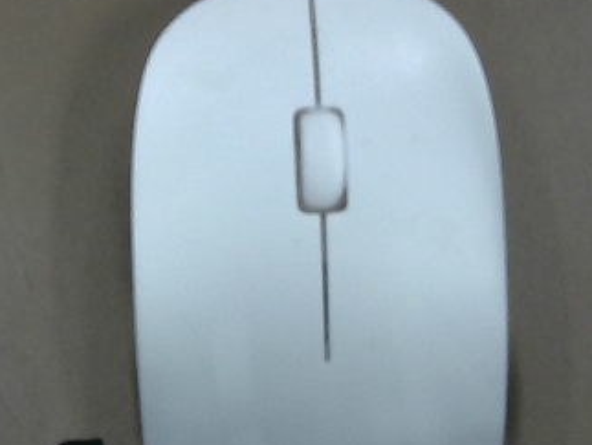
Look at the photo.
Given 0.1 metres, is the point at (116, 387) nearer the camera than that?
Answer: No
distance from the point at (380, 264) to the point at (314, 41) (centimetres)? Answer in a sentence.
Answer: In the real scene, the point at (380, 264) and the point at (314, 41) are separated by 3.9 centimetres, point to point.
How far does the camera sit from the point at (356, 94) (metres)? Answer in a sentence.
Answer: The range from the camera to the point at (356, 94) is 0.137 metres.
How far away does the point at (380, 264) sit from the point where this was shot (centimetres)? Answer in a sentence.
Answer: The camera sees the point at (380, 264) at a depth of 14.3 centimetres.
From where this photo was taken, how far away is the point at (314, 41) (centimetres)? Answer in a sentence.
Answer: Looking through the camera, the point at (314, 41) is about 13.7 centimetres away.
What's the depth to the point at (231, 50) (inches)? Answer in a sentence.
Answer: The camera is separated from the point at (231, 50) by 5.4 inches.
